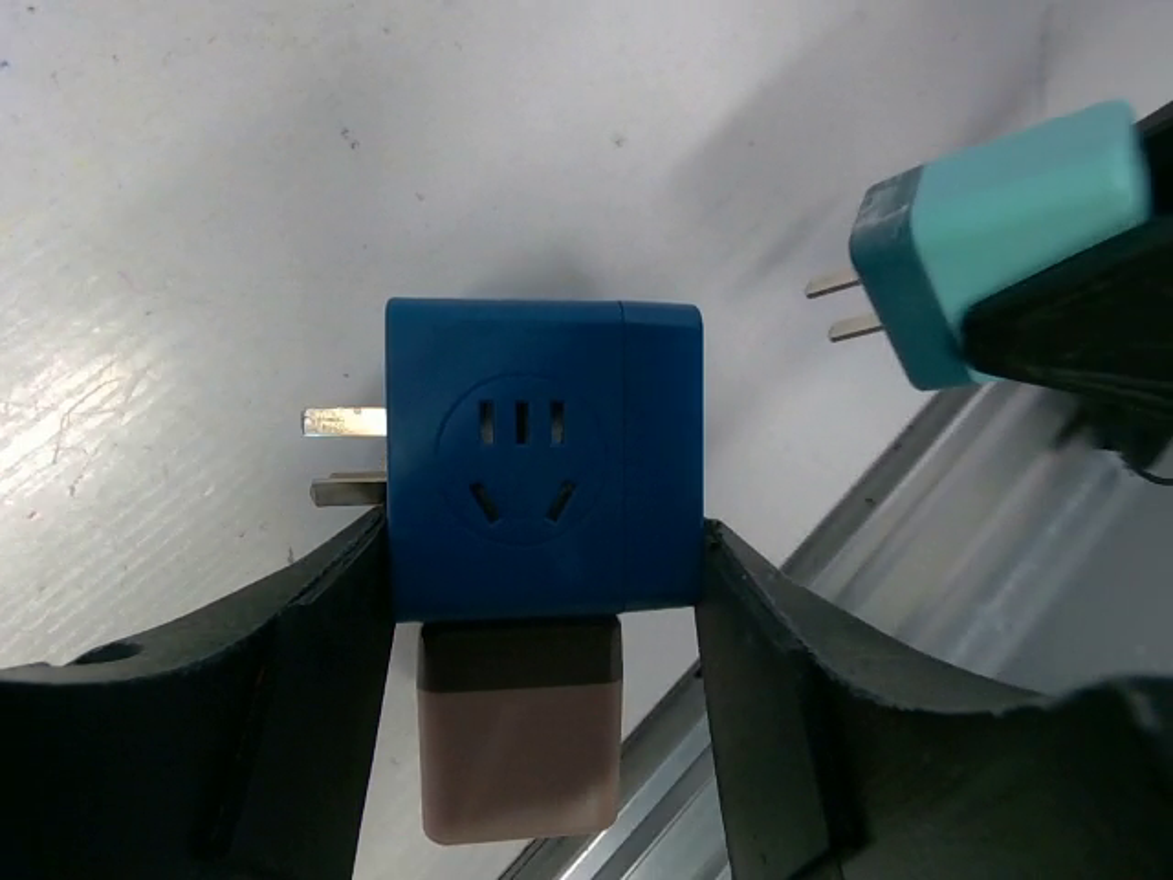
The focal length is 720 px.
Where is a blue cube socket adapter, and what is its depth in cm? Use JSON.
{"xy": [547, 420], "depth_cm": 13.0}
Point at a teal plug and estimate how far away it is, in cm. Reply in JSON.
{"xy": [966, 224], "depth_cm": 12.2}
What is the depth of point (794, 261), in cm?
23.1
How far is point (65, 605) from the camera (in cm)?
16.6
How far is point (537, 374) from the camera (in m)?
0.13
